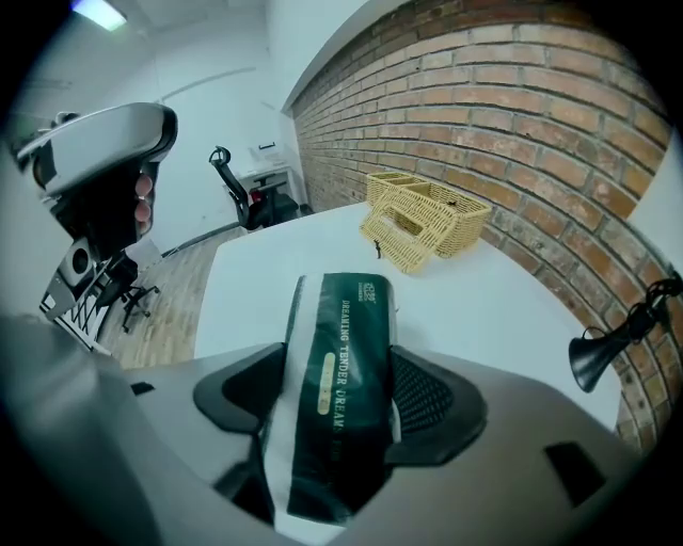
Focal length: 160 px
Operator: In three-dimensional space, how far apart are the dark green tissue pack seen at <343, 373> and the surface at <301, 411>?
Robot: 2.9 cm
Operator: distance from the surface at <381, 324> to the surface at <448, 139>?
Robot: 55.6 cm
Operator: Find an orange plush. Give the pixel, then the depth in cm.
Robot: I can't find the orange plush in this picture.
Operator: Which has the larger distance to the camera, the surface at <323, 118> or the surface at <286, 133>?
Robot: the surface at <286, 133>
